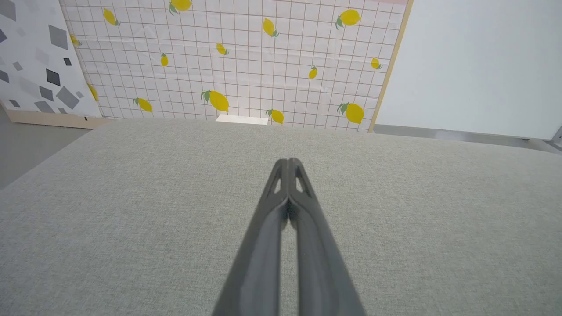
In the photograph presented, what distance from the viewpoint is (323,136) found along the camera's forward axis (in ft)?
1.310

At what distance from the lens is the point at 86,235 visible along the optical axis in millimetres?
203

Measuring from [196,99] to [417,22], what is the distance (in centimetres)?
96.6

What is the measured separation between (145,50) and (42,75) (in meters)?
0.516

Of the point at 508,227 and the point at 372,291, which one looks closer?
the point at 372,291

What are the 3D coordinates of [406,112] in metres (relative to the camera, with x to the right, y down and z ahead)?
(0.636, -0.186, 1.066)

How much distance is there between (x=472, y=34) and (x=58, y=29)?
165.1cm

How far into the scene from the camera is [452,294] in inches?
6.91

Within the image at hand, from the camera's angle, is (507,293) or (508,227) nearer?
(507,293)

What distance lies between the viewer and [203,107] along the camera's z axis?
0.927 meters

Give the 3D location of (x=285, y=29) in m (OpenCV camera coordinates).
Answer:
(0.020, -0.425, 0.751)

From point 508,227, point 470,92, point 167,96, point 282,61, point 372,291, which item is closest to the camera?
point 372,291

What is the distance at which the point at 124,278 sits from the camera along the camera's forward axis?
0.564 feet

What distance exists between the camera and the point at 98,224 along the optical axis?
8.37 inches

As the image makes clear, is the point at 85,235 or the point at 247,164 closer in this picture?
the point at 85,235

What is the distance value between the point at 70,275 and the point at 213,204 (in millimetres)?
132

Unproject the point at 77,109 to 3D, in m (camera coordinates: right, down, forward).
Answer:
(-0.935, -0.186, 0.954)

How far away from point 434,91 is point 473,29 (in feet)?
0.905

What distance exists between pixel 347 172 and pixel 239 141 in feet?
0.592

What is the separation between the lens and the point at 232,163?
11.96 inches

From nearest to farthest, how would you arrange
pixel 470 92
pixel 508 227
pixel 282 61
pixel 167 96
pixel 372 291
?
pixel 372 291 → pixel 508 227 → pixel 282 61 → pixel 167 96 → pixel 470 92

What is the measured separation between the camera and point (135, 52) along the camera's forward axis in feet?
2.653

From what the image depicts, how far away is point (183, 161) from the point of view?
30.4 cm
